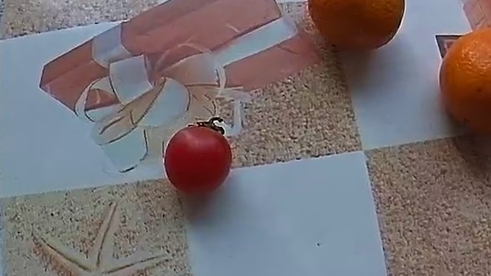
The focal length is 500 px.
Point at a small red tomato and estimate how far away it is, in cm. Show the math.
Position in the image: (196, 157)
Edges: (164, 167), (230, 150)
Size in the image = sqrt((230 - 164)**2 + (167 - 150)**2) = 68 px
True size ~ 2.1 cm
Depth = focal length * true size / size in the image = 500 * 2.1 / 68 = 15.4 cm
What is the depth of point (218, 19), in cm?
18.6
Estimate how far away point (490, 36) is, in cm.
15.4
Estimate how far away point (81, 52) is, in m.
0.183
